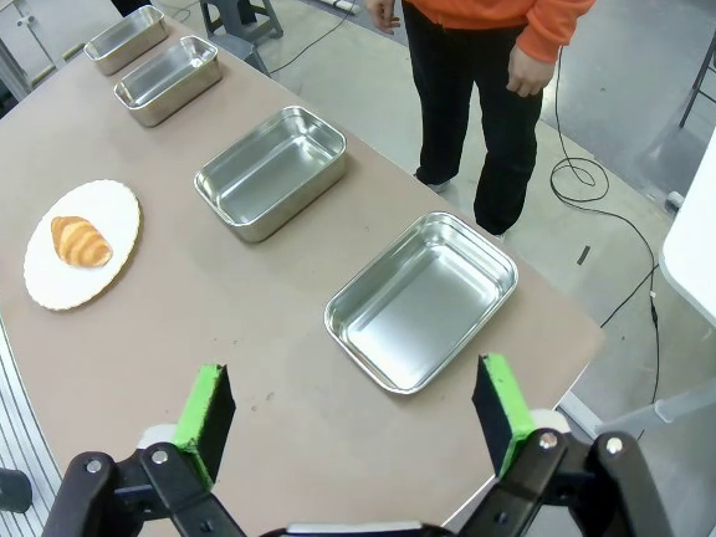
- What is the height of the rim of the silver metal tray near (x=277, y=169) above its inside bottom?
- 5 cm.
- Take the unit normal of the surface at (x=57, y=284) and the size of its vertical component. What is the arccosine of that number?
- 7 deg.
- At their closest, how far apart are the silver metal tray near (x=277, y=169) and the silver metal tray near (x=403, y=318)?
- 13 cm.
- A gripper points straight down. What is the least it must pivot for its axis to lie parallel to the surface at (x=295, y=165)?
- 87 deg.
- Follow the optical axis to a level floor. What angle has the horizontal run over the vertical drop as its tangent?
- 28 deg.
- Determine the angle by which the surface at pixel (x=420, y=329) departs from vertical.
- 89 deg.
